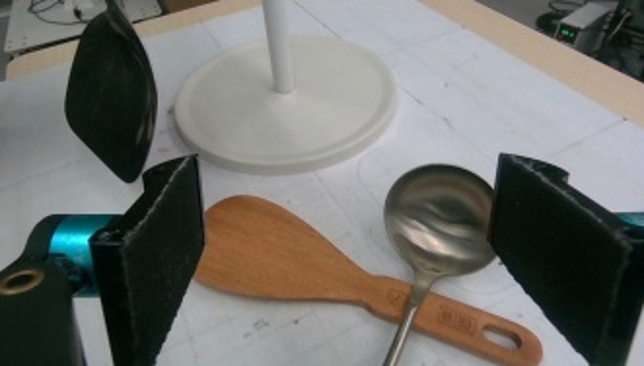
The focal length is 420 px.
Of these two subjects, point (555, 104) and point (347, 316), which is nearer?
point (347, 316)

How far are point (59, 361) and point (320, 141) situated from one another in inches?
11.93

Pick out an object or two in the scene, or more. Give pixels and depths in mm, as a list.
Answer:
- ladle bowl (440, 217): 254 mm

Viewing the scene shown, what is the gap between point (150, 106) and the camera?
0.245 metres

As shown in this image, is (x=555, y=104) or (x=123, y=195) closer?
(x=123, y=195)

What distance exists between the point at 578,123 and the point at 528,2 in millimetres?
1827

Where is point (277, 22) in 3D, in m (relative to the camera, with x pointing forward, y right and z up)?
(0.341, -0.037, 0.132)

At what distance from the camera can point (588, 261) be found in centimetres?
7.2

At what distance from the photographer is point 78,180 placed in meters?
0.343

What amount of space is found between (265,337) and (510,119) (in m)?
0.271

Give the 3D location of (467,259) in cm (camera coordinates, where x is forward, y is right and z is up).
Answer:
(25.1, 8.4, -4.4)

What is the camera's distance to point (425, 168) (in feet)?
0.816

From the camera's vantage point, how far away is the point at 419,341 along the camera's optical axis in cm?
24.2

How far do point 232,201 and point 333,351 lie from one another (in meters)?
0.127

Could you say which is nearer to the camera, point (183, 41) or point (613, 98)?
point (613, 98)

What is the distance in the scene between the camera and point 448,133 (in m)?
0.361

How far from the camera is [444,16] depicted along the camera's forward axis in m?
0.504

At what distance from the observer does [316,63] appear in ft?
1.396
